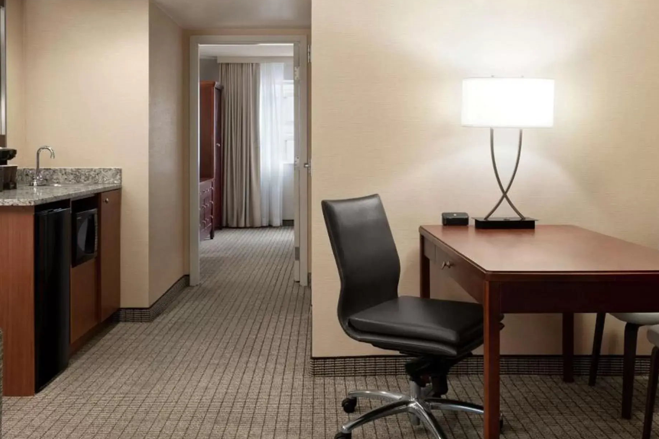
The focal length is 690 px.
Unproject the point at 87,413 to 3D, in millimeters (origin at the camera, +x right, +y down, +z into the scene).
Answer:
(-1020, 815, 2935)

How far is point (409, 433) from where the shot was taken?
276 centimetres

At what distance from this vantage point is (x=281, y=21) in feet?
17.1

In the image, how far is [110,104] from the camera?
436 centimetres

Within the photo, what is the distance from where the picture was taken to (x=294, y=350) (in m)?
3.88

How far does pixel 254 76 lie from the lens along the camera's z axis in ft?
31.5

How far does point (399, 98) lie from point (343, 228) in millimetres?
903

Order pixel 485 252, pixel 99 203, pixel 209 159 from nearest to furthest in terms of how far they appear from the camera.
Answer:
pixel 485 252
pixel 99 203
pixel 209 159

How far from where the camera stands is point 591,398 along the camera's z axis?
3174 millimetres

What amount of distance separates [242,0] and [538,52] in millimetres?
1955

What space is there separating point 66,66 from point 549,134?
2.95 m

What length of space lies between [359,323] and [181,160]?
3201 mm

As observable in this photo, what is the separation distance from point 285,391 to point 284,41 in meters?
3.24

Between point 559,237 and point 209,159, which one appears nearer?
point 559,237

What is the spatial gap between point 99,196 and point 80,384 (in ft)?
3.87

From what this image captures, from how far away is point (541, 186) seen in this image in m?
3.42

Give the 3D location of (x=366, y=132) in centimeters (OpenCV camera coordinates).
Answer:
(18, -43, 338)

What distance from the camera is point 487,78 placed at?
9.94 ft

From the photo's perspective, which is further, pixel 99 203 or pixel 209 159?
pixel 209 159

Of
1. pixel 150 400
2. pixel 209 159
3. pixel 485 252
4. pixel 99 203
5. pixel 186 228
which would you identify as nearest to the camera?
pixel 485 252

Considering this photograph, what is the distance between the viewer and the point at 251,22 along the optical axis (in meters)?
5.20

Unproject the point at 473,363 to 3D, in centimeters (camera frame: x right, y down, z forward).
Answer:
(71, 71, 350)

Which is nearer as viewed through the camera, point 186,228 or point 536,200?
point 536,200
